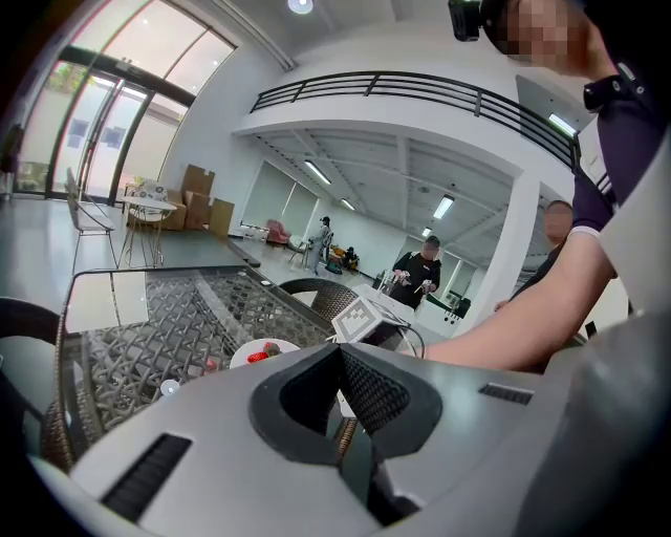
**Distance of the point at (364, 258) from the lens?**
Roughly 4.58 m

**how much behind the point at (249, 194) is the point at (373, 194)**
Roughly 0.63 m

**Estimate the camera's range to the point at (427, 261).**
Roughly 1.61 m

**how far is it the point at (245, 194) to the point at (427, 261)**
Roughly 3.99 m

